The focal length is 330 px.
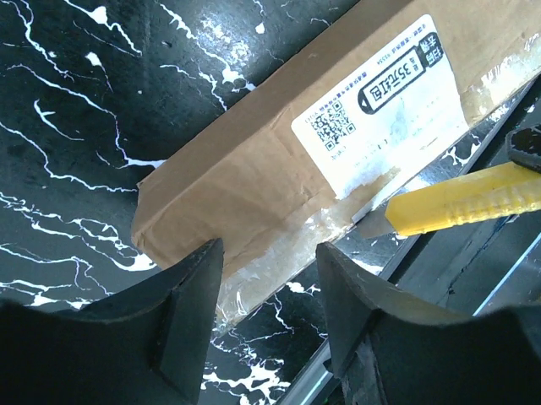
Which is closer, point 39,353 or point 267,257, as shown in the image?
point 39,353

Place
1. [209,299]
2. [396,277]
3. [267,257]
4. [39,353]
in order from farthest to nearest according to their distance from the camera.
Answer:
1. [396,277]
2. [267,257]
3. [209,299]
4. [39,353]

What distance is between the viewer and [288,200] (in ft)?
0.483

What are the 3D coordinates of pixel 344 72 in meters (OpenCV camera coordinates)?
(0.030, -0.055, 0.135)

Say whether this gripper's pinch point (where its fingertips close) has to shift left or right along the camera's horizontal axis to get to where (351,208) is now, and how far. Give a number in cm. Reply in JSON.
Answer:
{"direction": "right", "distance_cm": 4.0}

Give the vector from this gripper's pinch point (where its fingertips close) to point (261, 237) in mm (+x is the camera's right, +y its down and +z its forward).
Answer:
(-3, -5, 1)

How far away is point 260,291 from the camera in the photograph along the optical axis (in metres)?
0.162

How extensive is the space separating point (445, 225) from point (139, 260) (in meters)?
0.180

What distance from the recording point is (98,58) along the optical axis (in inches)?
6.63

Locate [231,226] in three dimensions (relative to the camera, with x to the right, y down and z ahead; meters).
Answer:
(-0.018, 0.009, 0.144)

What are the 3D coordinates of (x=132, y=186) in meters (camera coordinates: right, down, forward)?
(-0.084, -0.011, 0.197)

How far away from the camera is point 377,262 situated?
28.2 cm

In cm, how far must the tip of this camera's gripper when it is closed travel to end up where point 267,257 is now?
0.8

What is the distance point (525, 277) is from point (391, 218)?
30.7 centimetres

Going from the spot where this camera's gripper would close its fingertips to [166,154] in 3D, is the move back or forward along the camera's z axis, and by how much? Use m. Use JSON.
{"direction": "forward", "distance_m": 0.047}

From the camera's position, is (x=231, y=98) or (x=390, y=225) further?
(x=231, y=98)

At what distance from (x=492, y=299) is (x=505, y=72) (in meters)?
0.281

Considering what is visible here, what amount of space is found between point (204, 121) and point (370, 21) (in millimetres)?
104

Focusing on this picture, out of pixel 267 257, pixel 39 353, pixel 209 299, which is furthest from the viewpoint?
pixel 267 257

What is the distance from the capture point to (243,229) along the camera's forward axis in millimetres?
146

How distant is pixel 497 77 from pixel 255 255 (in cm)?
14.3

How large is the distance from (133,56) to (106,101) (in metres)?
0.028

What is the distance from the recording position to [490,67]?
15.3 cm

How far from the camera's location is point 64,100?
0.171 metres

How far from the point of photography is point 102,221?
200 mm

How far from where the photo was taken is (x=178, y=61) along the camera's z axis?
0.180 m

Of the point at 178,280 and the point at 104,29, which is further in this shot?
the point at 104,29
